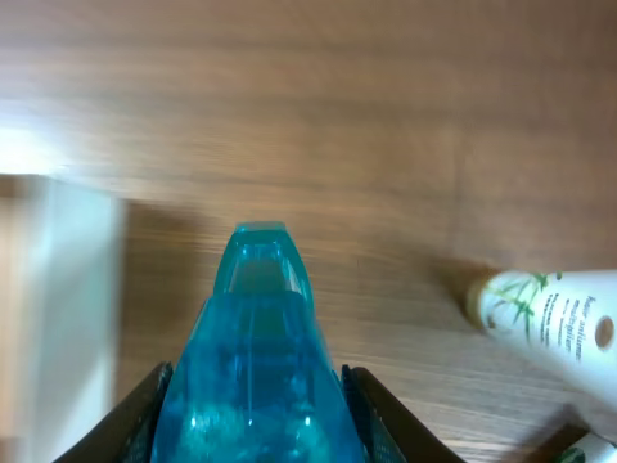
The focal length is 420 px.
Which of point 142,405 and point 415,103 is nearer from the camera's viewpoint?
point 142,405

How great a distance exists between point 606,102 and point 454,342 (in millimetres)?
204

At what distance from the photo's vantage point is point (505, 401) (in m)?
0.301

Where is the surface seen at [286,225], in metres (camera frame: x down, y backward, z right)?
(-0.004, -0.305, -0.017)

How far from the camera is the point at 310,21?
31.7 cm

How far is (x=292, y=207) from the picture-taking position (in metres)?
0.307

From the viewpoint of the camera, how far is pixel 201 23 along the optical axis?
0.316m

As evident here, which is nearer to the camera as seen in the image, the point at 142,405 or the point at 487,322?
the point at 142,405

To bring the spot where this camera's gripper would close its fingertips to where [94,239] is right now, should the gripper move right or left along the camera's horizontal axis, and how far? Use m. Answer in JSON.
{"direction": "left", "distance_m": 0.128}

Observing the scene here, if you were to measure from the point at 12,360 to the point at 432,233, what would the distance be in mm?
327

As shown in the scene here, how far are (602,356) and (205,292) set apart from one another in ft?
0.756

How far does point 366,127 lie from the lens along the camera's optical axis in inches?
12.31

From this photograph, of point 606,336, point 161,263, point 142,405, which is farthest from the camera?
point 161,263

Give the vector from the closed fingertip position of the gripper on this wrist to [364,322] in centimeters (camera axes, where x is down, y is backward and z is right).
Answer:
(3.0, -20.8, 4.8)

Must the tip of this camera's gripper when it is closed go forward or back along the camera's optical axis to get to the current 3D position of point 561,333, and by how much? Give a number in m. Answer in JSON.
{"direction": "forward", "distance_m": 0.104}

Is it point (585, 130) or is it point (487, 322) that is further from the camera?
point (585, 130)

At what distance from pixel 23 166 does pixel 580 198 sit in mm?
415

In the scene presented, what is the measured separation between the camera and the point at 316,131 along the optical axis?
31.2 centimetres

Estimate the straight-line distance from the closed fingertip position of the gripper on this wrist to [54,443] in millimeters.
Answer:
196

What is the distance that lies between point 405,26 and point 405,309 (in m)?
0.210

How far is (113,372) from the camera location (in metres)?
0.293

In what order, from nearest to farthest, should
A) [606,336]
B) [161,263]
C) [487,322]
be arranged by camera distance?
[606,336]
[487,322]
[161,263]

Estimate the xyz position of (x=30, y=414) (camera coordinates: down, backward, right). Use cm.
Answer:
(9.1, -19.5, -13.8)

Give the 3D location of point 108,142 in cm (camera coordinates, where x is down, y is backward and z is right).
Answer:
(-6.9, -30.8, -15.4)

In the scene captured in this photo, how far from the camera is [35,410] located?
19.7 centimetres

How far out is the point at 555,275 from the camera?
9.00 inches

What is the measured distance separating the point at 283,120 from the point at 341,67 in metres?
0.059
